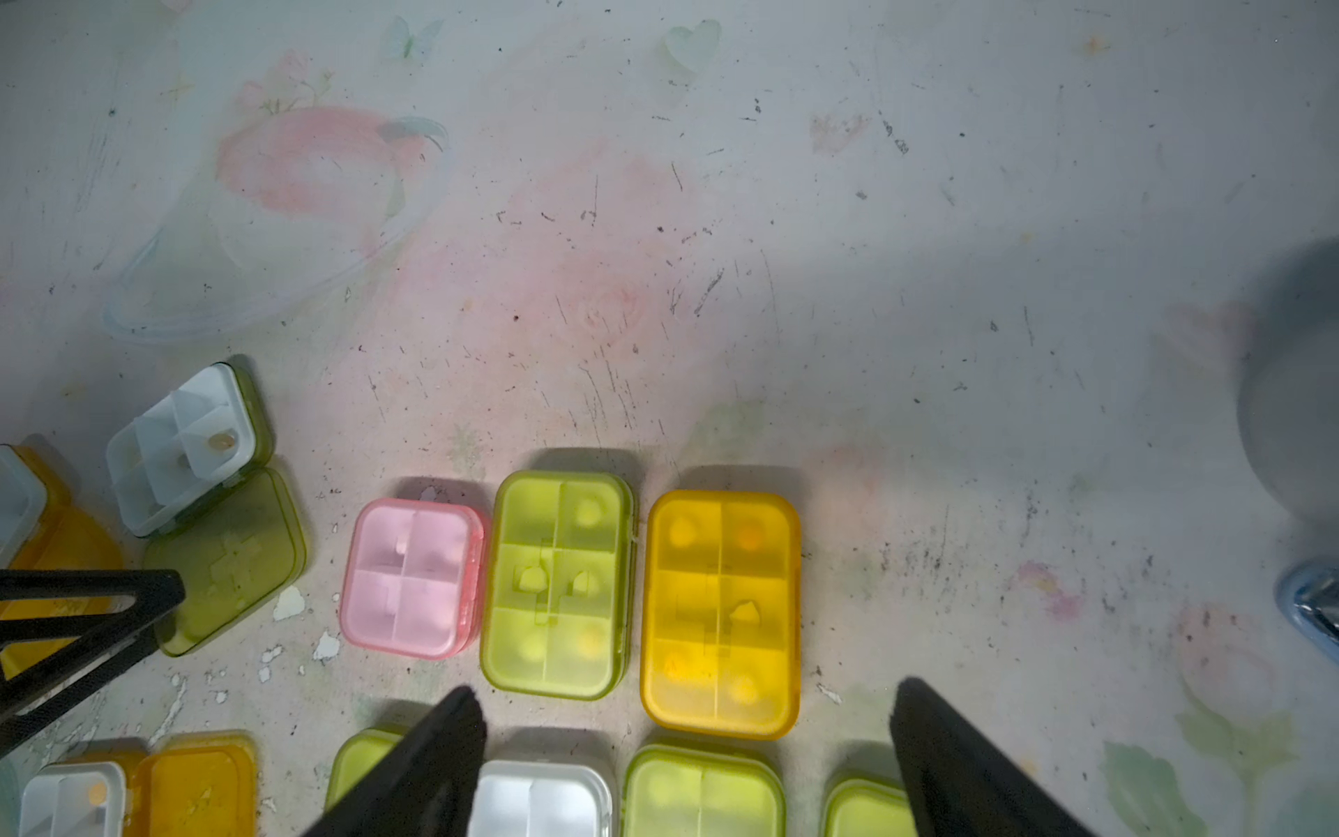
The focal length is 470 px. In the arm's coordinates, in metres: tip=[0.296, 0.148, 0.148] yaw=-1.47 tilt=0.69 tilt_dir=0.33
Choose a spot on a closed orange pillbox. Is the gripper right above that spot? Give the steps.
Closed orange pillbox: at (722, 613)
Spot straight below the gripper: (726, 612)
Offset right in the image ~ -0.002 m
Offset up in the image ~ 0.000 m
Image right, in the arm's axes = (cos(yaw), sin(yaw)) = (cos(-1.47), sin(-1.47)) = (0.101, -0.995)
Image up, in the arm's axes = (-sin(yaw), cos(yaw)) = (0.995, 0.101)
Move = offset right * image right + offset up * image up = -0.002 * (0.101, -0.995) + 0.000 * (0.995, 0.101) = (0.000, 0.002) m
New position = tip + move = (0.296, 0.148) + (0.000, 0.002) = (0.296, 0.150) m
Distance to move = sqrt(0.000**2 + 0.002**2) = 0.002 m
Lined up (within 0.02 m)? 0.002 < 0.02, so yes
